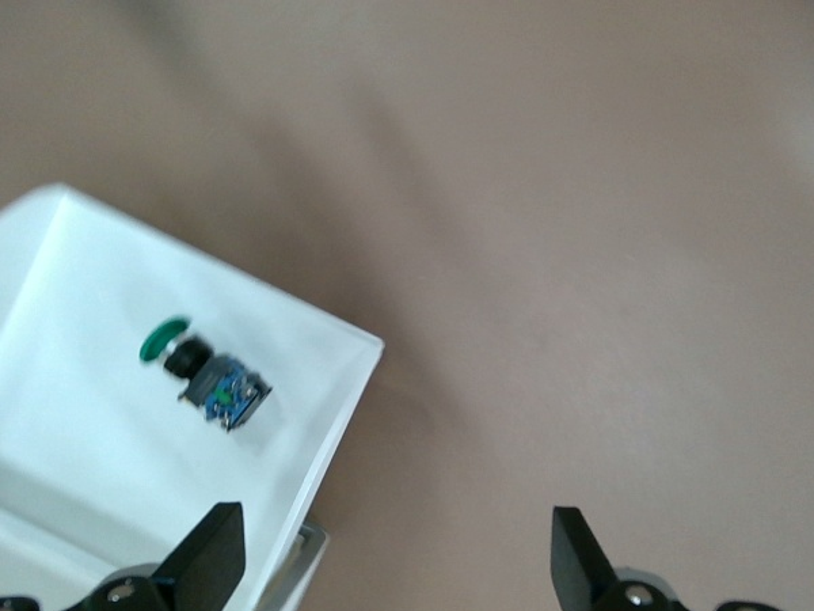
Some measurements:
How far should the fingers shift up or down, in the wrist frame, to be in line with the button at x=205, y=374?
In the gripper's frame, the button at x=205, y=374 sits relative to its pointing line, up or down, at 1.1cm up.
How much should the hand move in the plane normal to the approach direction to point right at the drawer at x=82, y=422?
The alignment correction needed for the drawer at x=82, y=422 in the gripper's own frame is 23.7cm to the left and 3.0cm down.
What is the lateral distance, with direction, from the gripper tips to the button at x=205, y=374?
In the left-right direction, the button at x=205, y=374 is displaced from the claw by 13.4cm to the left.
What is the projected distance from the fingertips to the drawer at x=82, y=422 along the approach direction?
Ignoring sideways offset, the drawer at x=82, y=422 is ahead of the fingertips along the gripper's axis by 20.2cm.
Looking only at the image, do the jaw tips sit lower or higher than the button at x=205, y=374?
The jaw tips are lower in the image.
